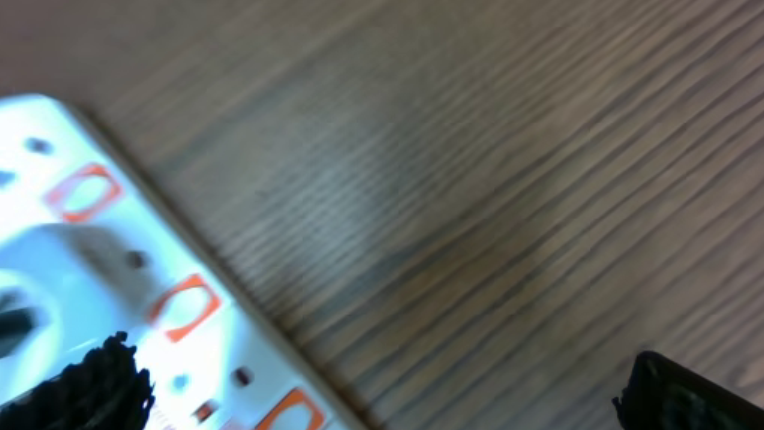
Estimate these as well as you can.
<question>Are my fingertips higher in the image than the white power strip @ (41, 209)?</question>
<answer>No.</answer>
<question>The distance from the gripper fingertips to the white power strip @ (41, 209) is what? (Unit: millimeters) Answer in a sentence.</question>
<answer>The distance separating the white power strip @ (41, 209) from the fingertips is 145mm.</answer>
